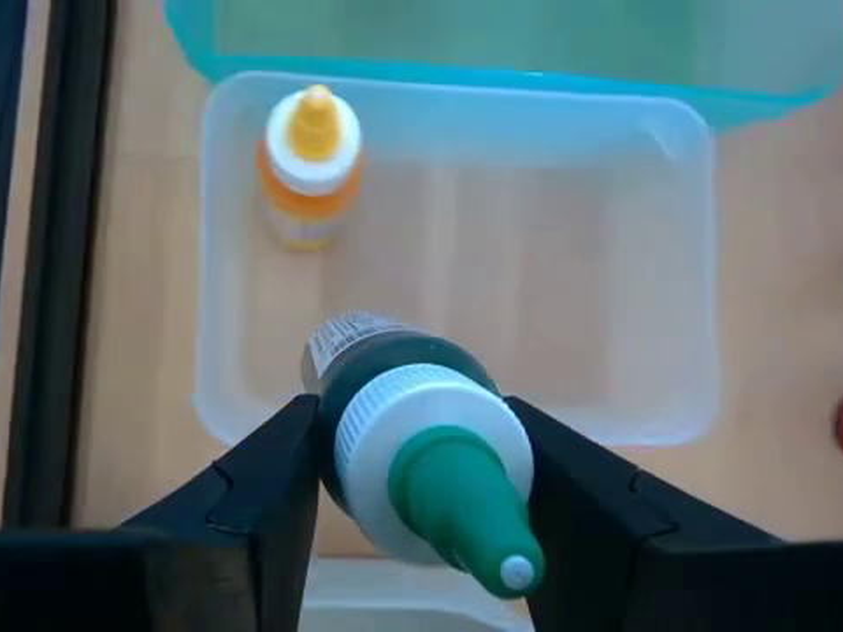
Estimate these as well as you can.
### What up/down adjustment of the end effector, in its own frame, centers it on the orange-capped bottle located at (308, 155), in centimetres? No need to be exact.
4 up

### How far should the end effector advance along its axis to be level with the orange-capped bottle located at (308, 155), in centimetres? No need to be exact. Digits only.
7

